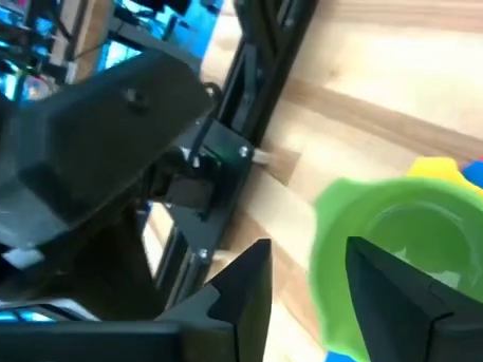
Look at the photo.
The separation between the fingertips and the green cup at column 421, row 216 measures 0.05 m.
